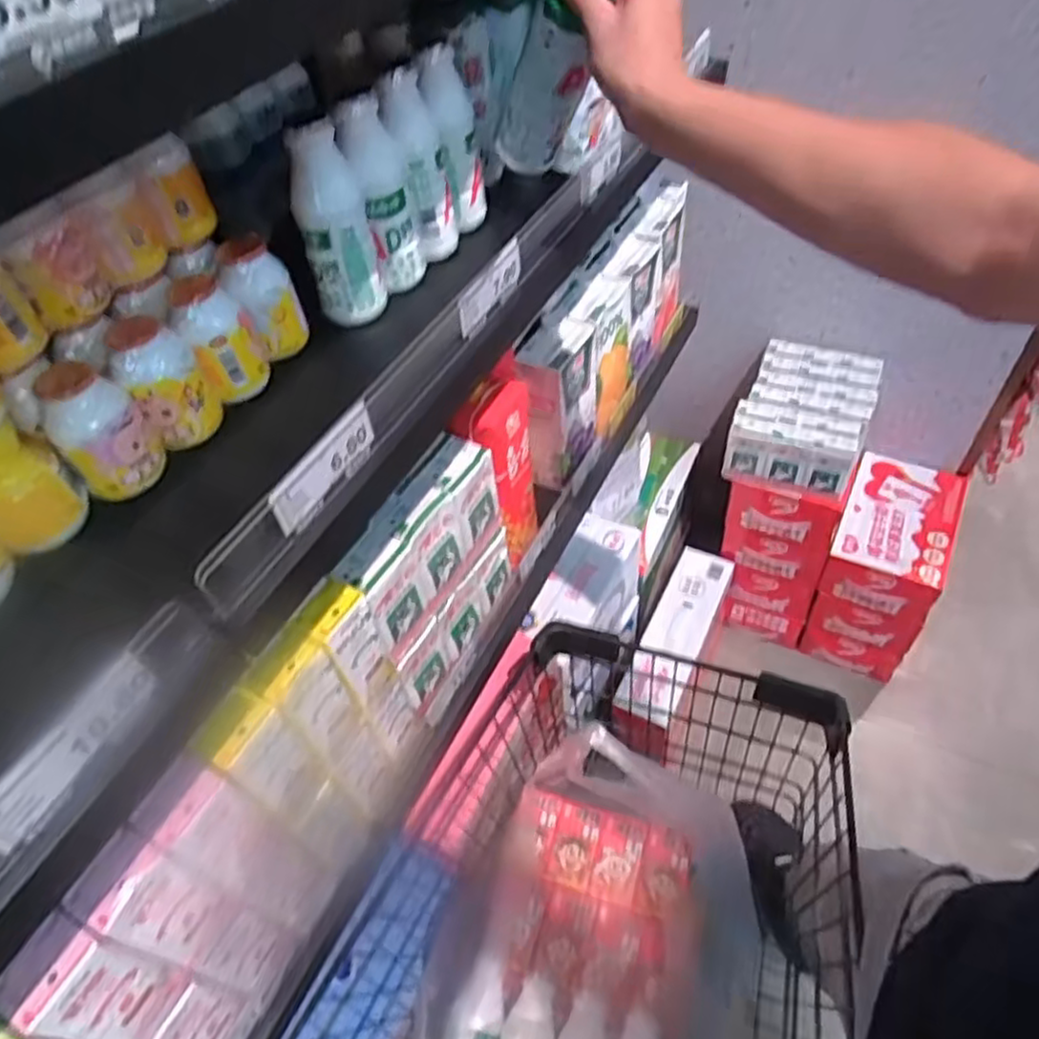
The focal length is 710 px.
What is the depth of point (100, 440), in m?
0.412
